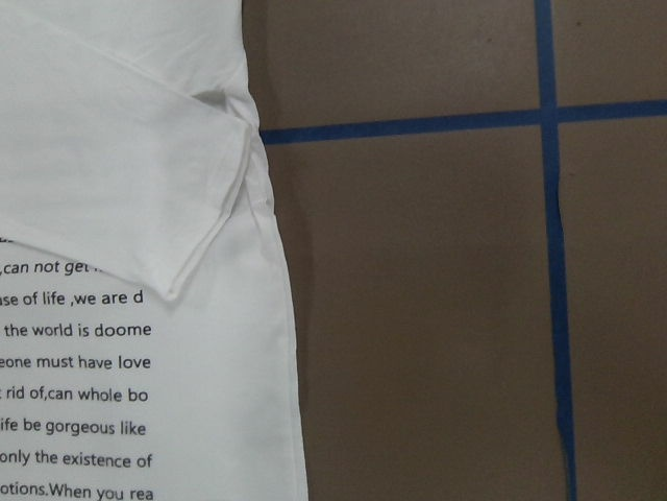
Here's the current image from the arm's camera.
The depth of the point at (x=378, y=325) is 31.0 centimeters.
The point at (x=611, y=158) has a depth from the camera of 29.4 centimeters.
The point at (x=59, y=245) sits 33.6 centimeters from the camera.
